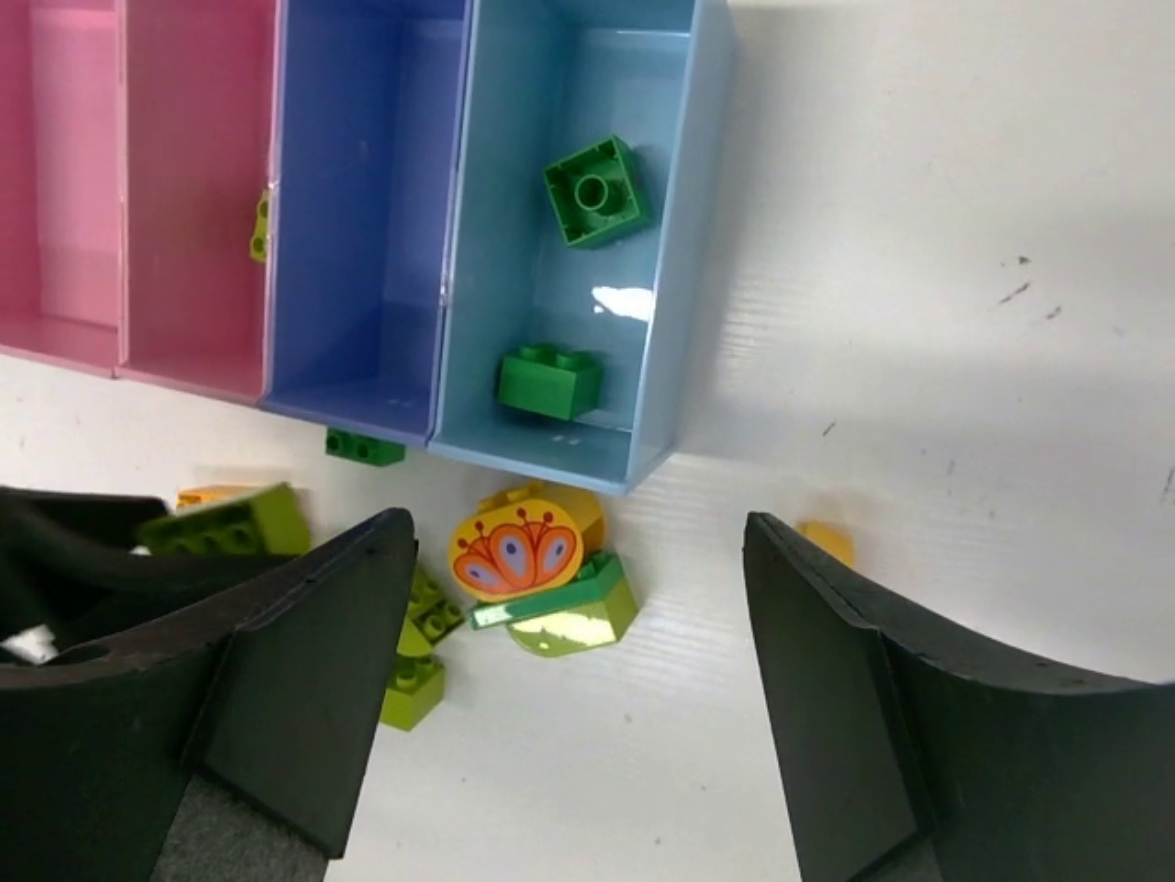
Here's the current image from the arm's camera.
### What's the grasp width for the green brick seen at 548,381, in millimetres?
26 mm

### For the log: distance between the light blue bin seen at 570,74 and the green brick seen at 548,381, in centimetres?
12 cm

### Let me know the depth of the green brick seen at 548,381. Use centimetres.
28 cm

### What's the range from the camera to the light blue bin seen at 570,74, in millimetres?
288 mm

